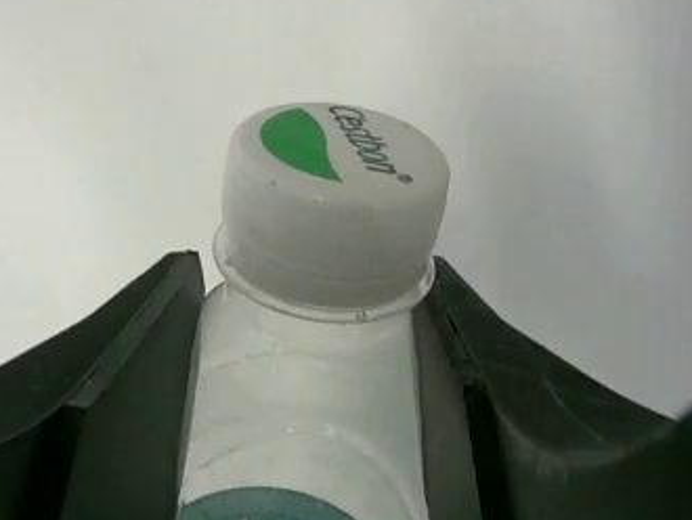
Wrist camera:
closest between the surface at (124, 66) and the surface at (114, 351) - the surface at (114, 351)
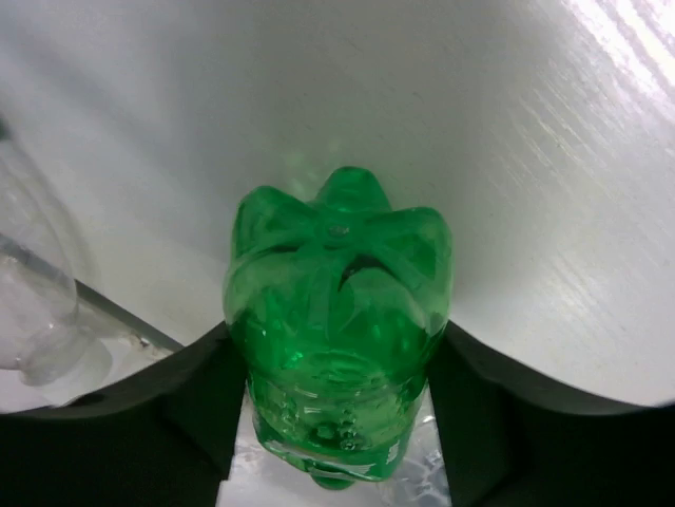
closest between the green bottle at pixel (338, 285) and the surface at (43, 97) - the green bottle at pixel (338, 285)
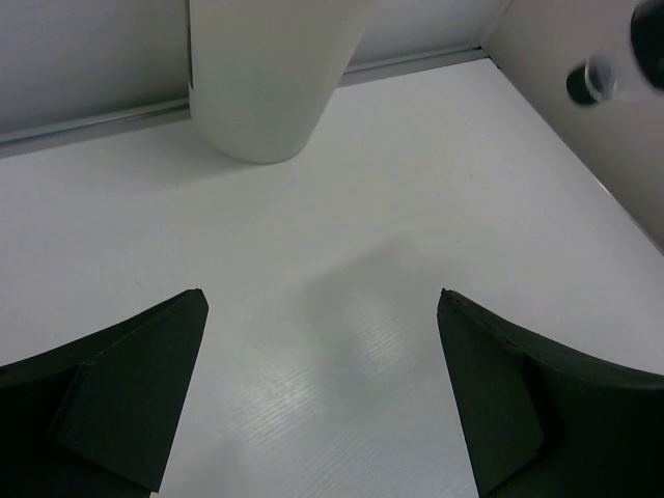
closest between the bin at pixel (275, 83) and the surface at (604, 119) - the bin at pixel (275, 83)
